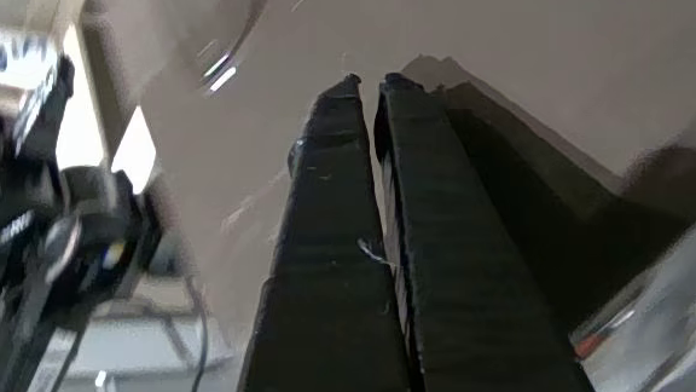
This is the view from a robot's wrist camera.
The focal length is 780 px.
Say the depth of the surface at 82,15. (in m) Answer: 1.293
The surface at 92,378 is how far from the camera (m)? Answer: 1.149
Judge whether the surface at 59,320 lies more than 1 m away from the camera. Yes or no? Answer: no
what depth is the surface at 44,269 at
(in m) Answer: 0.562
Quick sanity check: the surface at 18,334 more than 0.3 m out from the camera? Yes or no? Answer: yes
